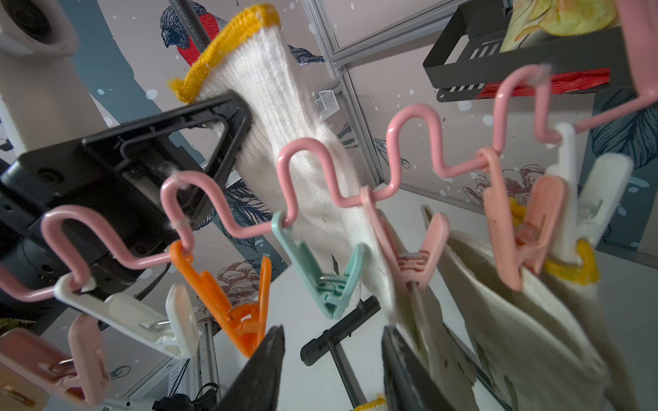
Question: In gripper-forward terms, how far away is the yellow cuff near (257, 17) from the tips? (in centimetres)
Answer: About 5.3 centimetres, forward only.

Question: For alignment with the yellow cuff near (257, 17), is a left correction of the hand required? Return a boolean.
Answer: True

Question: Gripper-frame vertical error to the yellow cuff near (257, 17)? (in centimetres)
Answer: It's 10.9 centimetres up in the gripper's frame.

